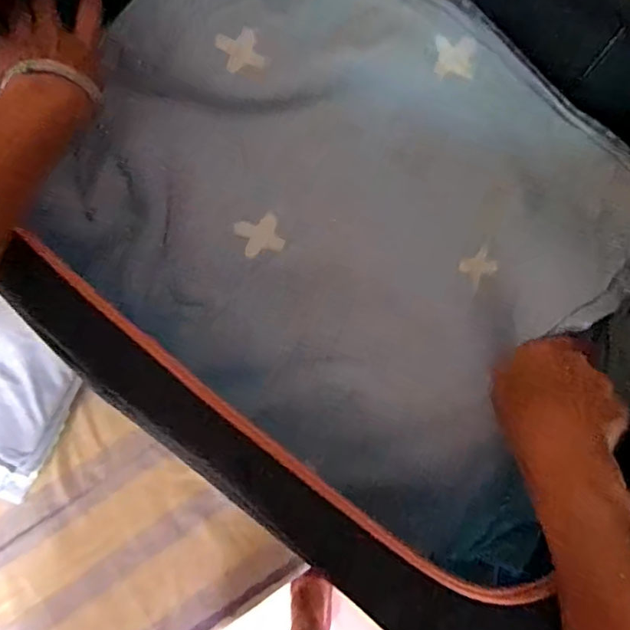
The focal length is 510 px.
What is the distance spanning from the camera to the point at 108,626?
0.716 m

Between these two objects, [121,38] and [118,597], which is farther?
[118,597]

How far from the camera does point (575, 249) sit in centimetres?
41.4

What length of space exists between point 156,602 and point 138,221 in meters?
0.492

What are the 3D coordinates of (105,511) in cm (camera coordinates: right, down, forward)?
(-26.1, 23.8, 72.7)

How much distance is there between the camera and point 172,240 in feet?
1.557

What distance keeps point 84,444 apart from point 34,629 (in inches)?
8.66

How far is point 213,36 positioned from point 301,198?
0.605 ft

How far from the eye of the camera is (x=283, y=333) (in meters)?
0.460

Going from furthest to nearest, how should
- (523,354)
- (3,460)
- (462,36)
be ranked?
(3,460) > (462,36) > (523,354)

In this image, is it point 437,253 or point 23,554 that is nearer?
point 437,253

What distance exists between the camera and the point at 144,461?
2.365ft

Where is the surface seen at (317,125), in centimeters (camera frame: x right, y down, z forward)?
(0.4, -18.5, 46.9)

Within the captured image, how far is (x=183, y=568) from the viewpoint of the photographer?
2.315ft

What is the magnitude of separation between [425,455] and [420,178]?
0.809 ft

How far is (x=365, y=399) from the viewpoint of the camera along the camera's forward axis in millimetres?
429

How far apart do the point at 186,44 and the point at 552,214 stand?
0.380 m

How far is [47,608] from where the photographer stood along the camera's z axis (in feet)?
2.387

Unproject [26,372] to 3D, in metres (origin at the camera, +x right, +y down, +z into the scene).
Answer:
(-0.352, 0.060, 0.689)

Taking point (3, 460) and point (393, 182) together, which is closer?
point (393, 182)

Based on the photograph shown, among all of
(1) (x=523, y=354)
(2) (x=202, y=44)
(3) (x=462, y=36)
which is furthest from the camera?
(2) (x=202, y=44)

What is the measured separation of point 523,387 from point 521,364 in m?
0.015

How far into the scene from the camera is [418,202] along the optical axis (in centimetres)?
47.2
